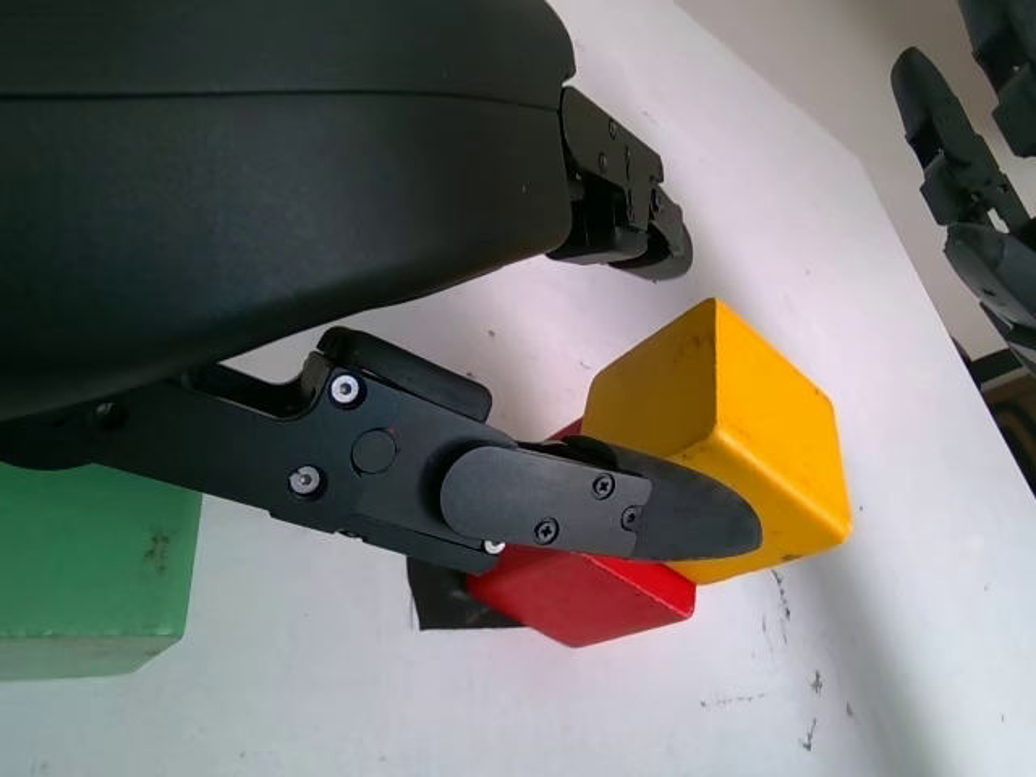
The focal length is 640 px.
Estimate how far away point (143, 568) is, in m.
0.095
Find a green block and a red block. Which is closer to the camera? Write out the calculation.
Green block: pixel (99, 541), depth ≈ 9.3 cm
Red block: pixel (580, 599), depth ≈ 16.1 cm
Compare the depths: 9.3 < 16.1
Closer to the camera: green block
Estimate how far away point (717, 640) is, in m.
0.220
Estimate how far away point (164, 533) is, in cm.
9.8
